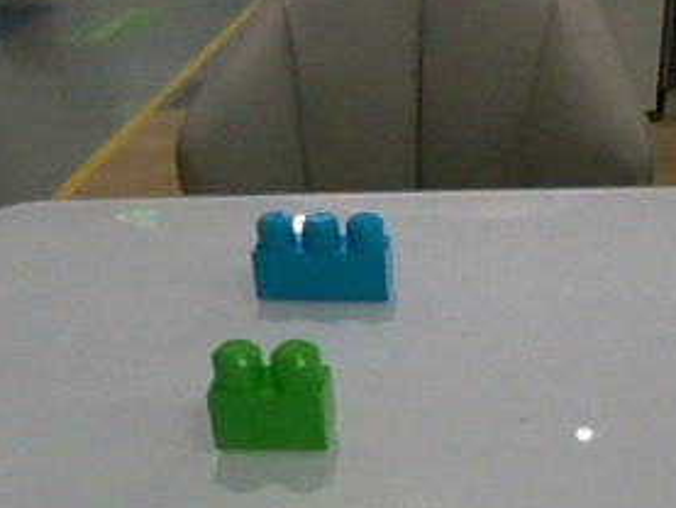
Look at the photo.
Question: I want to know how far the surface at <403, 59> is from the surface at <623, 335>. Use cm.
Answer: 50.9

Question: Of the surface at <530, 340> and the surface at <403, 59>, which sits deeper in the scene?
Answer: surface at <403, 59>

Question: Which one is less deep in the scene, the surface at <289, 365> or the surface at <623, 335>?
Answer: surface at <289, 365>

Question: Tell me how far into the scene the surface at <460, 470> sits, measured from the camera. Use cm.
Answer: 52.1

